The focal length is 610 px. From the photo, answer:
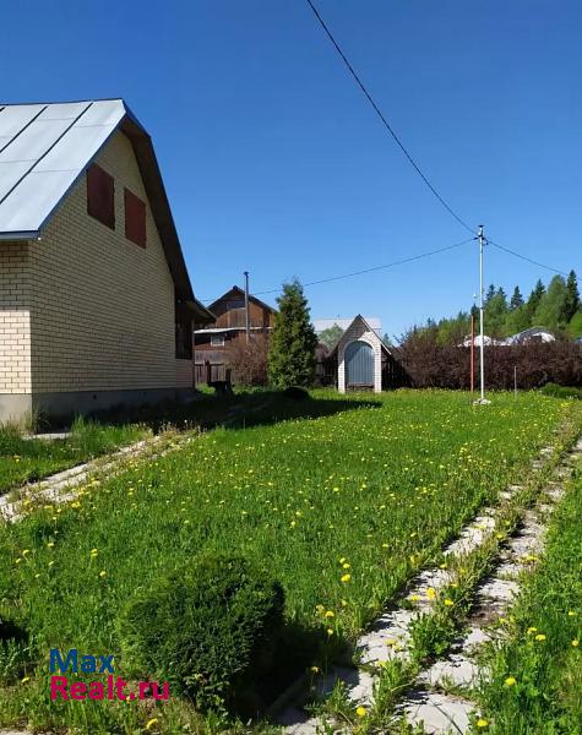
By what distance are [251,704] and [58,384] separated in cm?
924

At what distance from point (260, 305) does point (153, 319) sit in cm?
3528

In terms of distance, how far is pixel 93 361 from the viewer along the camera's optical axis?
40.8 ft

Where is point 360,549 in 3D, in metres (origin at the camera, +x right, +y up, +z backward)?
(0.50, -1.30, -4.36)

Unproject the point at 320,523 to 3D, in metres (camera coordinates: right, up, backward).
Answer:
(0.24, -1.28, -4.99)

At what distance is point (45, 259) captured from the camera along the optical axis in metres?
10.5

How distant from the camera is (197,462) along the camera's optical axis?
7906 mm

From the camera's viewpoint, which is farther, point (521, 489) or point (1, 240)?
point (1, 240)

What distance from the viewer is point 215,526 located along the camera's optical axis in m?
4.98

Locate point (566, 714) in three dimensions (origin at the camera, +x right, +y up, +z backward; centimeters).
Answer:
(109, -138, -241)

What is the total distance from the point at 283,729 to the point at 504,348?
25.6m

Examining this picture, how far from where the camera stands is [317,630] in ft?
10.5

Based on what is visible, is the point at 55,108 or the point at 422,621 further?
the point at 55,108

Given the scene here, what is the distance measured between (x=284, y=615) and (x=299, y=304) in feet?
79.8

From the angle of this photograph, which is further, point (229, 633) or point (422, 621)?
point (422, 621)

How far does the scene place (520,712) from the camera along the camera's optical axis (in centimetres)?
242

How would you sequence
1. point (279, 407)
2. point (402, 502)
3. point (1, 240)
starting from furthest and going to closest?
1. point (279, 407)
2. point (1, 240)
3. point (402, 502)

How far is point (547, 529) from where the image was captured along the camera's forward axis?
4.94 m

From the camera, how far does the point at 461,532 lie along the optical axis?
16.4ft

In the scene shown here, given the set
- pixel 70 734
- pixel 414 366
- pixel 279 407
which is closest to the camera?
pixel 70 734

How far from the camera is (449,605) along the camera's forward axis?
3.38m

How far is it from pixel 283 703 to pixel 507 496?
4096mm

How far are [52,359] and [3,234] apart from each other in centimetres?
236
